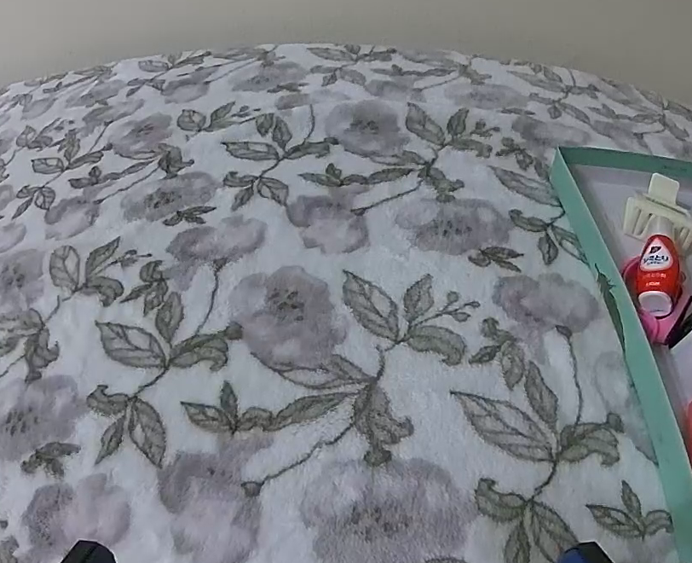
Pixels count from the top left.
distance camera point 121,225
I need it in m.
It's about 0.376 meters away.
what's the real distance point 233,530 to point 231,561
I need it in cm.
It comes to 1.6 centimeters.
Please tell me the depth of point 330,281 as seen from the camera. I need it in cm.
Estimated at 32.4 centimeters.
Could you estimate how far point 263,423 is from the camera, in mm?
Maybe 260 millimeters.
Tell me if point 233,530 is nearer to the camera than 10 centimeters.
nope
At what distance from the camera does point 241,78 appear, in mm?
I'd estimate 528 millimeters.
